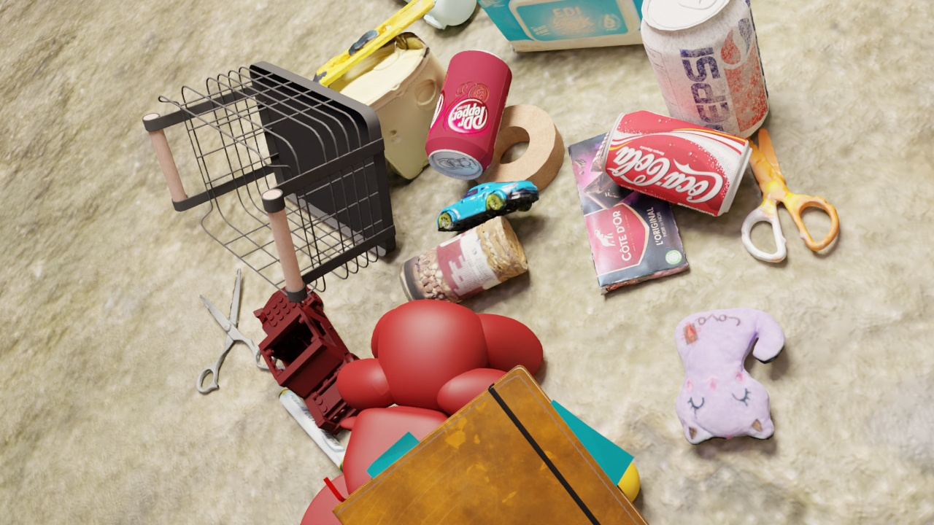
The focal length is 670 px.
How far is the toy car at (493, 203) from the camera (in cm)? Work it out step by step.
Edges: (436, 220), (537, 187)
Actual size: about 9.8 cm
Size in the image = sqrt((537 - 436)^2 + (220 - 187)^2) = 106 px
Depth = focal length * actual size / size in the image = 670 * 9.8 / 106 = 61.9 cm
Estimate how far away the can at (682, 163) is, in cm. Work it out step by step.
Edges: (605, 139), (740, 180)
Actual size: about 11.4 cm
Size in the image = sqrt((740 - 605)^2 + (180 - 139)^2) = 141 px
Depth = focal length * actual size / size in the image = 670 * 11.4 / 141 = 54.2 cm
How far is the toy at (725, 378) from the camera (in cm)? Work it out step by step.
Edges: (729, 308), (729, 438)
Actual size: about 9.3 cm
Size in the image = 438 - 308 = 130 px
Depth = focal length * actual size / size in the image = 670 * 9.3 / 130 = 47.9 cm
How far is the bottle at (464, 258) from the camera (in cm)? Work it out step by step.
Edges: (404, 292), (519, 240)
Actual size: about 11.4 cm
Size in the image = sqrt((519 - 404)^2 + (292 - 240)^2) = 126 px
Depth = focal length * actual size / size in the image = 670 * 11.4 / 126 = 60.6 cm
